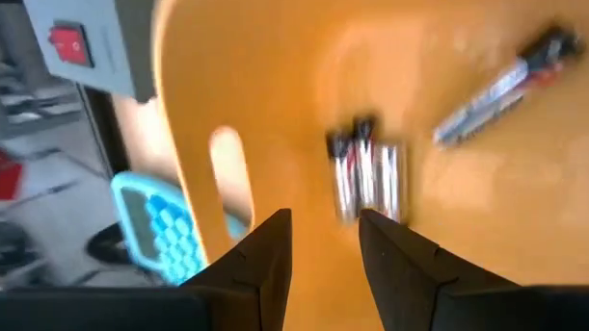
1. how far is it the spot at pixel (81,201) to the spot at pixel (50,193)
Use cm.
52.9 centimetres
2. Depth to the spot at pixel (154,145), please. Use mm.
261 millimetres
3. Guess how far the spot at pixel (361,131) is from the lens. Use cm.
14.5 centimetres
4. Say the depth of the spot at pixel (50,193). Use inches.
117.1 inches
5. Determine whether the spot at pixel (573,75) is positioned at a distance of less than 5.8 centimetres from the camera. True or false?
False
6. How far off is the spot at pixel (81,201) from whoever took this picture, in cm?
271.9 centimetres
